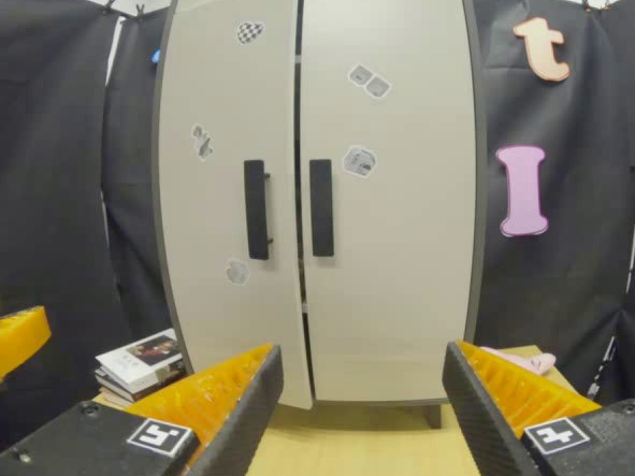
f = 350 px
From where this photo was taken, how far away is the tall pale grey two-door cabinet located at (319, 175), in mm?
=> That's 447 mm.
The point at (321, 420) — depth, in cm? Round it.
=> Somewhere near 63 cm.
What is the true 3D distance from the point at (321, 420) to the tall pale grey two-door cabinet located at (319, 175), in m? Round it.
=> Roughly 0.56 m in a straight line.
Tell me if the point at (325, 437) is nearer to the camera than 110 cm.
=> Yes.
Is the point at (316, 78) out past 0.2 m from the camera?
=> Yes.
